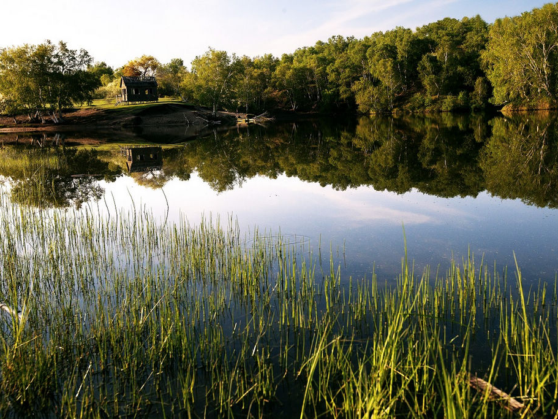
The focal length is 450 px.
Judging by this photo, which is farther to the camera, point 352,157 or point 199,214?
point 352,157

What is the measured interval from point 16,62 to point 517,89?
71.3 m

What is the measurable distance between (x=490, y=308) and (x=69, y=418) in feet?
21.7

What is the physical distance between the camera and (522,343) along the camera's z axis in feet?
18.1

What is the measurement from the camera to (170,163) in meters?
29.9

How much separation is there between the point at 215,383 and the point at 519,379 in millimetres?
3680

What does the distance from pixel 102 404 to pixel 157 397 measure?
2.16 ft

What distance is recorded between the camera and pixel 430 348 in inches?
238

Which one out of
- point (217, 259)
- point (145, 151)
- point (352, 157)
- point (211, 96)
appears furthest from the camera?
point (211, 96)

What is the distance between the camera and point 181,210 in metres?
16.8

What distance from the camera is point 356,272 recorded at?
32.2 feet

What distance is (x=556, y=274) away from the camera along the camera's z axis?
9.24 m

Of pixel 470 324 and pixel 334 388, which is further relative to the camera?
pixel 470 324

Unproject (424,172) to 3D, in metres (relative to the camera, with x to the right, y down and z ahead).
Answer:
(7.39, -1.90, 22.65)

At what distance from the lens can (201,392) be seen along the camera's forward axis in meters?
5.83

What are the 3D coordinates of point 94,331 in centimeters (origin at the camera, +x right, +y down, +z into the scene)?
(-273, 180, 671)

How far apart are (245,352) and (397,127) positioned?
49298 mm

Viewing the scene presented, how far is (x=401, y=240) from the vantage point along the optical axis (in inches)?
477

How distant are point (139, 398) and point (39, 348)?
5.52ft

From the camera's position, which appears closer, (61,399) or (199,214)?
(61,399)

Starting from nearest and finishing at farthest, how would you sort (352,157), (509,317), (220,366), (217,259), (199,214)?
(220,366) → (509,317) → (217,259) → (199,214) → (352,157)

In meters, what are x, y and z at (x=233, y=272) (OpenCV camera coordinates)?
(-0.94, 1.30, 9.39)

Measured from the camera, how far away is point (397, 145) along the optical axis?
33.6 m
